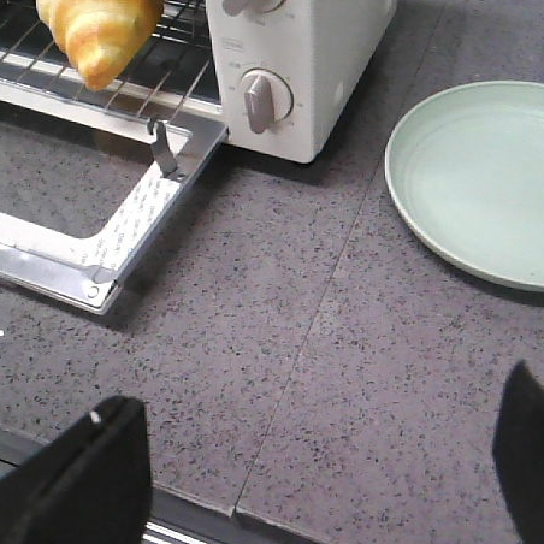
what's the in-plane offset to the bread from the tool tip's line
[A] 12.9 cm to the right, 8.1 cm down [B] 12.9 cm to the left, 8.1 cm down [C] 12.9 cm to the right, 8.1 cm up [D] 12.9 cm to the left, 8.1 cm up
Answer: D
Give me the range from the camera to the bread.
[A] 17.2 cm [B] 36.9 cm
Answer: B
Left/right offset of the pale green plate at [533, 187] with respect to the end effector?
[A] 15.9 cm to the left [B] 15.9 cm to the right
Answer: B
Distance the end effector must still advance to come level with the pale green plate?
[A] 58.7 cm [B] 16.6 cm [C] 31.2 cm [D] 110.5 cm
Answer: C
